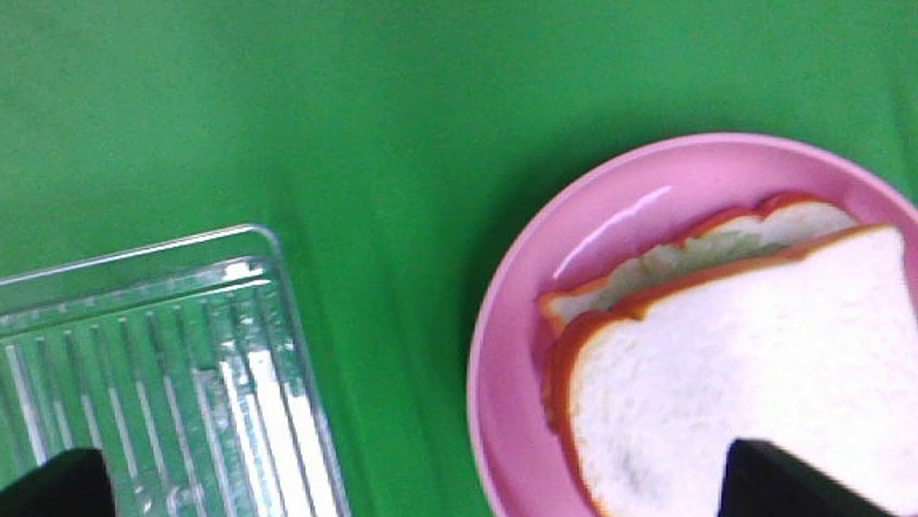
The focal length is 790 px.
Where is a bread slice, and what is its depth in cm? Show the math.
Location: (787, 218)
Endpoints: (541, 309), (829, 203)
Apparent size = √((829 − 541)² + (309 − 203)²) = 307 px
Real size ≈ 12.0 cm
Depth = focal length × real size ÷ apparent size = 790 × 12.0 ÷ 307 = 30.9 cm
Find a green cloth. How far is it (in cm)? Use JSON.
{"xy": [384, 103], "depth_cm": 32.8}
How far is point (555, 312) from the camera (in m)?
0.31
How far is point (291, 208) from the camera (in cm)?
32.6
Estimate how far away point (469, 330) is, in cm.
33.2
